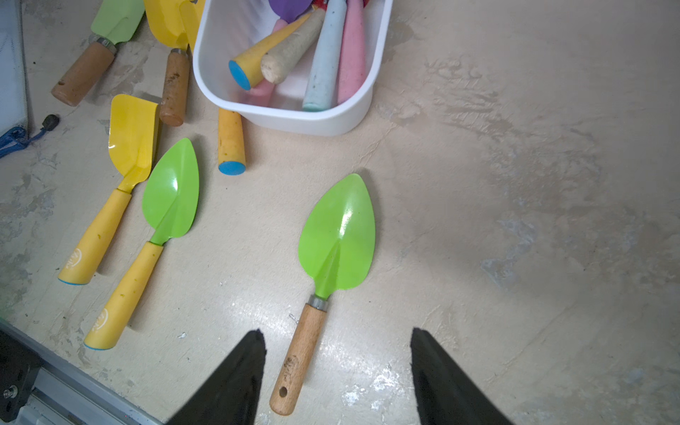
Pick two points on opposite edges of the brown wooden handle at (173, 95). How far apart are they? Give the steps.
Actual size ≈ 8.8 cm
Edge pixels: (170, 125), (180, 50)
Apparent size = √((180 − 170)² + (125 − 50)²) = 76 px
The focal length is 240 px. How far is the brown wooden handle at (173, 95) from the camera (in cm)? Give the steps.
Distance = focal length × actual size / apparent size = 240 × 8.8 / 76 = 27.8 cm
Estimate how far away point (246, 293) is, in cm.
25.0
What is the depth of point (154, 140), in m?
0.276
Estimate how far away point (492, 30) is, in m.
0.239
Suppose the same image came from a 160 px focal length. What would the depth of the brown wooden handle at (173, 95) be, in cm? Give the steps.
Distance = focal length × actual size / apparent size = 160 × 8.8 / 76 = 18.5 cm
